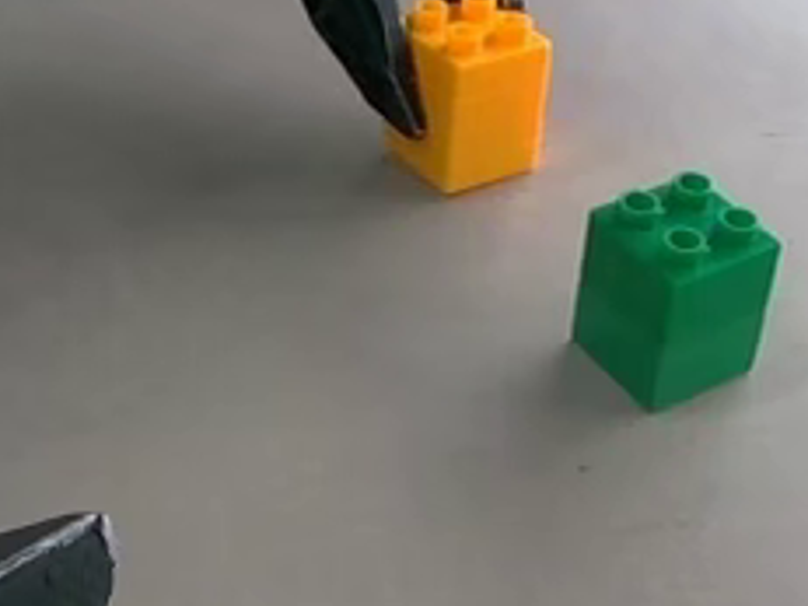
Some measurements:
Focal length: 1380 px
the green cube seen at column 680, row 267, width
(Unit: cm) 3.8 cm
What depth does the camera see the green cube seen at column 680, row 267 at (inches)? 10.8 in
